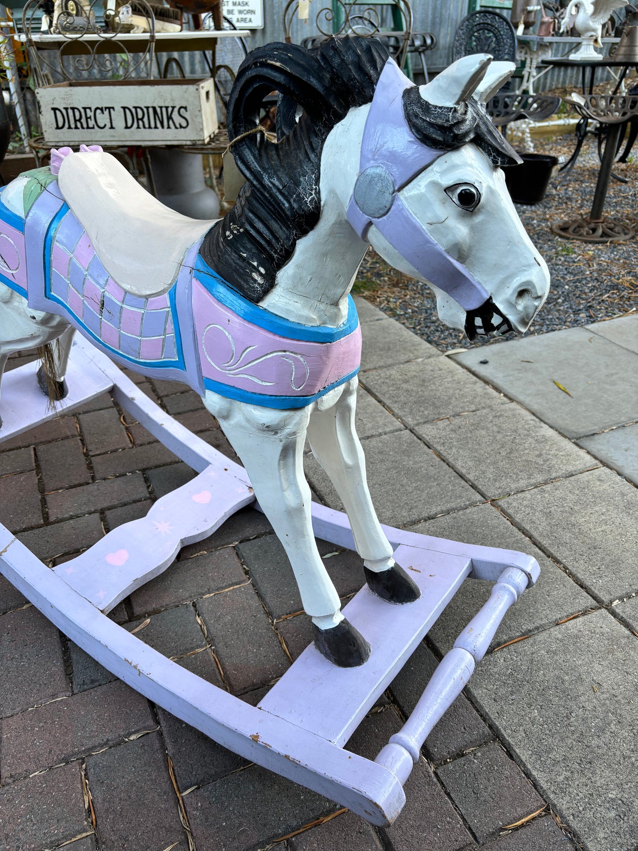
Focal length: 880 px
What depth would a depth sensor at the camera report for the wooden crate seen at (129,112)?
7.1 ft.
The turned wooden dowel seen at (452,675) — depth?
3.8 ft.
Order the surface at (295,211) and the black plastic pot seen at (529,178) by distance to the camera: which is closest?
The surface at (295,211).
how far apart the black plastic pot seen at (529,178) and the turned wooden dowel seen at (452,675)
7.8 ft.
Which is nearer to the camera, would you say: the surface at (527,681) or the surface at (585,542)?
The surface at (527,681).
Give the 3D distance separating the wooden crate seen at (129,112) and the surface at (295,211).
4.6 ft.
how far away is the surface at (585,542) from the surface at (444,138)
2.9 ft.
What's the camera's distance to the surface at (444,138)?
2.8 ft.
